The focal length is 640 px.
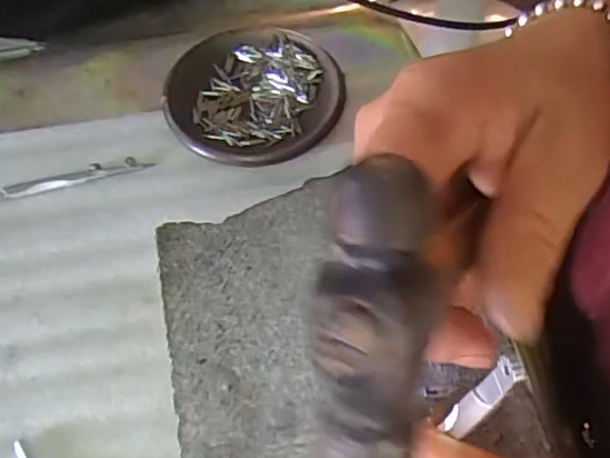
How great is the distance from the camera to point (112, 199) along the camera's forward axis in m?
0.388

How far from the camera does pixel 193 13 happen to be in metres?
0.485

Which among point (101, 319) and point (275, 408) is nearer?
point (275, 408)

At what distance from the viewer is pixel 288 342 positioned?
0.286 m

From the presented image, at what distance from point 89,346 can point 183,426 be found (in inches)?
4.08

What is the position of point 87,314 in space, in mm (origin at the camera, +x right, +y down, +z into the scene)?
(-121, 47, 353)

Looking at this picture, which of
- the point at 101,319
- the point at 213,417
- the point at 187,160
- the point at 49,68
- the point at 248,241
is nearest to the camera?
the point at 213,417

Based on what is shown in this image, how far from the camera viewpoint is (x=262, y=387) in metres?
0.275

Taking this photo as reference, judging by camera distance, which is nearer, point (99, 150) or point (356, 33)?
point (99, 150)

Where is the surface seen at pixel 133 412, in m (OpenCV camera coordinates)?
(-0.088, 0.094, 0.325)

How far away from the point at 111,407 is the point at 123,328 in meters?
0.043

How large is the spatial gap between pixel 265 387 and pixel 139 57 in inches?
11.00

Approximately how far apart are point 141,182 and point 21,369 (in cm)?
12.8

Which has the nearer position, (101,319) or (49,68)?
(101,319)

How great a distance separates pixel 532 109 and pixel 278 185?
22.8cm

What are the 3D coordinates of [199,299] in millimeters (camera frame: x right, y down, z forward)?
(-49, 33, 296)

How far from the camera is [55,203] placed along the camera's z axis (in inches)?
15.18

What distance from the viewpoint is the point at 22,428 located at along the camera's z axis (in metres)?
0.321

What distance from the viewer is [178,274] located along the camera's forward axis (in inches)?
11.89

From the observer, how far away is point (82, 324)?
350 mm

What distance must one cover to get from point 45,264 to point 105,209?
0.153 ft

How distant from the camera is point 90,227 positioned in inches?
14.88

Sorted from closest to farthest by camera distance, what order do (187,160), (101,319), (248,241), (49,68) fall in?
(248,241), (101,319), (187,160), (49,68)
